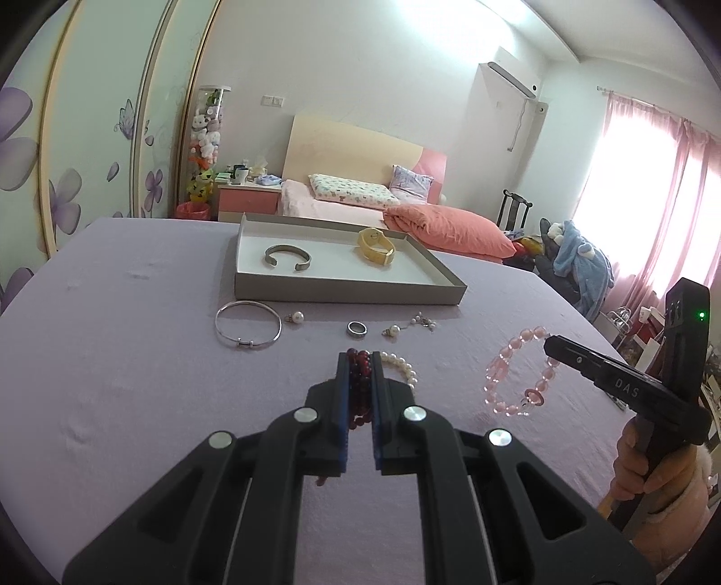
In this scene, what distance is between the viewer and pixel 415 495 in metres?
0.158

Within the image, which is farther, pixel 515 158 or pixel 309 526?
pixel 515 158

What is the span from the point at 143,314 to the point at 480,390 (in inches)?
14.55

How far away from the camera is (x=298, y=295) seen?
0.313 meters

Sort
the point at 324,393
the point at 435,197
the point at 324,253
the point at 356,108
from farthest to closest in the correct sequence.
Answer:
the point at 435,197 > the point at 356,108 > the point at 324,253 > the point at 324,393

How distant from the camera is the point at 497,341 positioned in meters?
0.361

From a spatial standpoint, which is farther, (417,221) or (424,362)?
(417,221)

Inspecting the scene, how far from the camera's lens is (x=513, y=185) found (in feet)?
9.398

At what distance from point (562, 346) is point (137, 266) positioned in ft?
1.585

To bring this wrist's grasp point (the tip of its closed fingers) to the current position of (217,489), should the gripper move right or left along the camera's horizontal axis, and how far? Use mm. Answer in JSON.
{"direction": "left", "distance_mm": 31}

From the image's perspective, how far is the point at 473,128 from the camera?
233.6cm

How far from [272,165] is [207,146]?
0.592m

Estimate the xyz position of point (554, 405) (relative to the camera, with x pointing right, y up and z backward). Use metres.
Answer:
(0.251, -0.144, -0.269)

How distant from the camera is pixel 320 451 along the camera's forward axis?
0.063m

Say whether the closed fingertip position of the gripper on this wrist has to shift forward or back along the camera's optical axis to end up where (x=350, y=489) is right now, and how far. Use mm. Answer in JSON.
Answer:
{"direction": "forward", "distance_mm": 24}

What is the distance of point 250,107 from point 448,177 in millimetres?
2006

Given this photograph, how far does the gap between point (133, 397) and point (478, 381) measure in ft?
1.110

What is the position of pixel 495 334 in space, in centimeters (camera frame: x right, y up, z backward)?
(20.4, -6.1, -37.7)

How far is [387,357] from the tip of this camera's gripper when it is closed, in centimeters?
15.0

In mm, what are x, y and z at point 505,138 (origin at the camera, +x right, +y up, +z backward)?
(1679, 1790, -2492)

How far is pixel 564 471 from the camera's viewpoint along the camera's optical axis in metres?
0.182

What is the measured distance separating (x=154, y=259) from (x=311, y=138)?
2.034 metres

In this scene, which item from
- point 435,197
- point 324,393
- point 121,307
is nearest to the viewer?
point 324,393

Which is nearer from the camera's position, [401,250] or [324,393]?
[324,393]

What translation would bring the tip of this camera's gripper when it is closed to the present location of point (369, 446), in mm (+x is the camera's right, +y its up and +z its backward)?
(8, -82, -57)

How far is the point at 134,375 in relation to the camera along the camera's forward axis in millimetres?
167

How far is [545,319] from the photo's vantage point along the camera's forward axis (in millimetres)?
487
